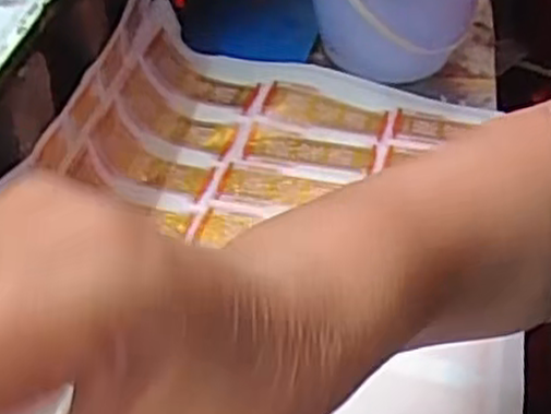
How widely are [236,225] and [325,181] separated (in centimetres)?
7.5

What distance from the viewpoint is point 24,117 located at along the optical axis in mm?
448

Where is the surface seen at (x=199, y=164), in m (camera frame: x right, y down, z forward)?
(-0.052, -0.029, 0.586)

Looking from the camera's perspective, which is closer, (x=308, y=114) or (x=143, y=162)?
(x=143, y=162)

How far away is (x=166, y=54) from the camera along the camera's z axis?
0.630 m

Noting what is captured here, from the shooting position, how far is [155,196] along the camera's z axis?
55.7 centimetres

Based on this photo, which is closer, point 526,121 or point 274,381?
point 274,381

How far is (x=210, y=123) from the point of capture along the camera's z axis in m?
0.612

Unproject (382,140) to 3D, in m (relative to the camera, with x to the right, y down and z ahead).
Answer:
(0.080, -0.049, 0.605)

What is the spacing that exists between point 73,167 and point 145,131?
0.246 ft

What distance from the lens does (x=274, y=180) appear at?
569 mm

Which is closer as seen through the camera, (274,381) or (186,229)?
(274,381)

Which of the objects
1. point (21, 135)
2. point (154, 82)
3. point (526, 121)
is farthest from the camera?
point (154, 82)

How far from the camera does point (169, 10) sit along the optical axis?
0.636 meters

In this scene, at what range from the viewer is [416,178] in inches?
11.75

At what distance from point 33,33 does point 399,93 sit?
295 millimetres

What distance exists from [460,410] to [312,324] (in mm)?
269

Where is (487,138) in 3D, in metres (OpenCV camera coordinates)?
(0.088, -0.029, 0.333)

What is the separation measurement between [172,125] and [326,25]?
157 mm

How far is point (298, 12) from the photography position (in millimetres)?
749

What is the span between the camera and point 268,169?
577mm

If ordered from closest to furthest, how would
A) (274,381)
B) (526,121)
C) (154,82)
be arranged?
1. (274,381)
2. (526,121)
3. (154,82)

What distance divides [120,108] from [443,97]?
25.1 cm
